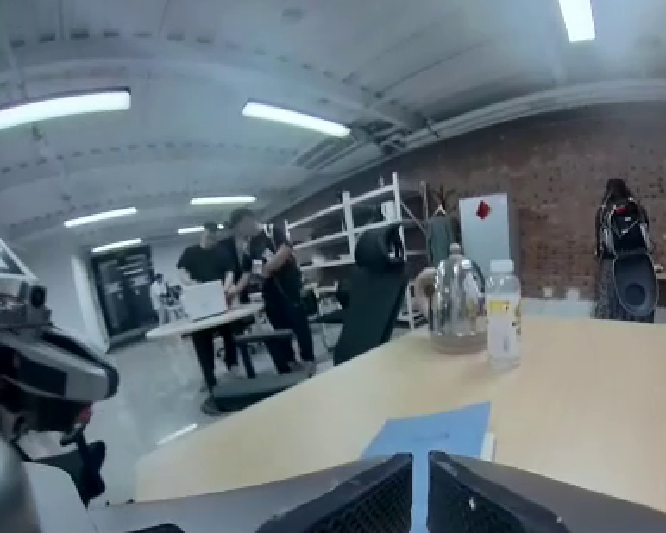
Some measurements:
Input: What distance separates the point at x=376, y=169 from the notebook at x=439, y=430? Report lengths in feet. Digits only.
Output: 13.9
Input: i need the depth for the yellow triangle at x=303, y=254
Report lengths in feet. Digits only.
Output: can't see any yellow triangle
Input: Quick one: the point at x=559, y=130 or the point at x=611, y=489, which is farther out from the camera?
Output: point at x=559, y=130
